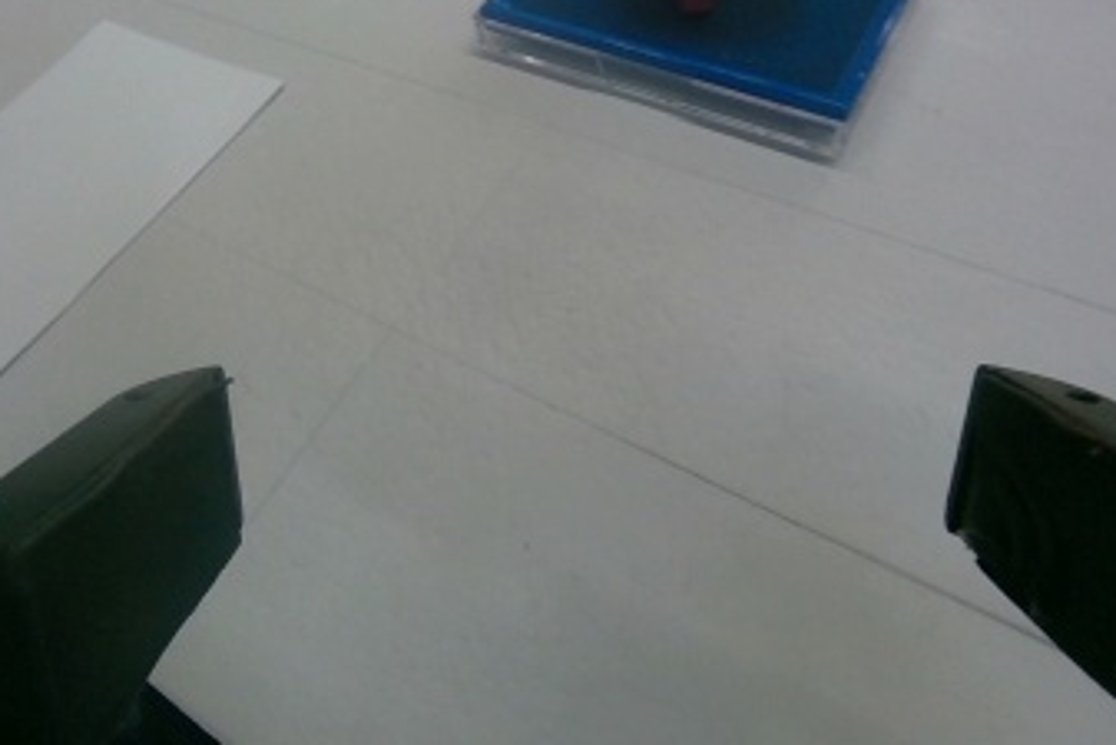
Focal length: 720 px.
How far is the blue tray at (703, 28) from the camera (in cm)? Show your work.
True size ≈ 13.3 cm
Opposite edges: (488, 57), (879, 57)
Size in the image = 879 - 488 = 391 px
Distance from the camera = focal length × true size / size in the image = 720 × 13.3 / 391 = 24.5 cm
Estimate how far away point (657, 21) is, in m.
0.244
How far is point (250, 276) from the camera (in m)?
0.228
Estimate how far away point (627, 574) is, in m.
0.170
